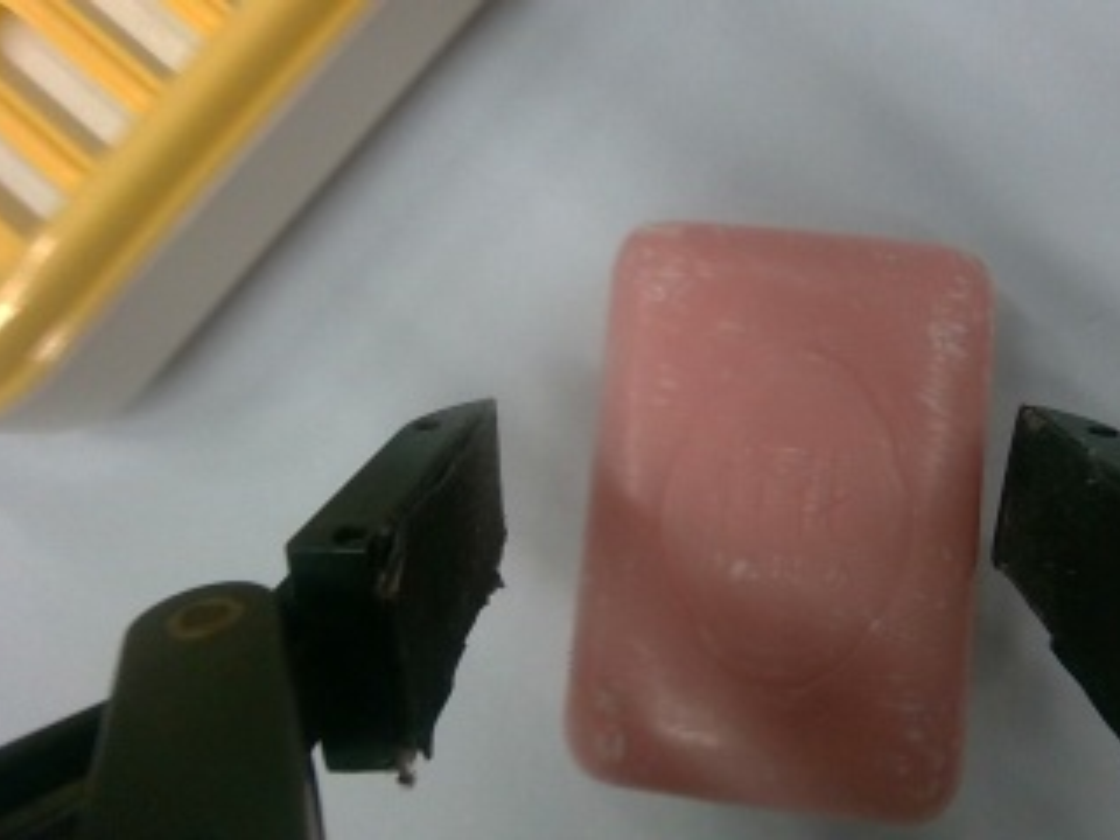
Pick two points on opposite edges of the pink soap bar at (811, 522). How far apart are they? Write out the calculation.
Actual size: about 4.2 cm
Opposite edges: (594, 499), (973, 540)
Size in pixels = sqrt((973 - 594)^2 + (540 - 499)^2) = 381 px
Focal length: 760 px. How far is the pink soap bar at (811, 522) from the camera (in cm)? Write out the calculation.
Distance from the camera = focal length * actual size / size in pixels = 760 * 4.2 / 381 = 8.4 cm
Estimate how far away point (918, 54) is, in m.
0.132
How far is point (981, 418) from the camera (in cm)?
8.9
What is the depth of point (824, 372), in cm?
9.8
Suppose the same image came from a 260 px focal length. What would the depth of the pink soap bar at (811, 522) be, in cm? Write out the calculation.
Distance from the camera = focal length * actual size / size in pixels = 260 * 4.2 / 381 = 2.9 cm
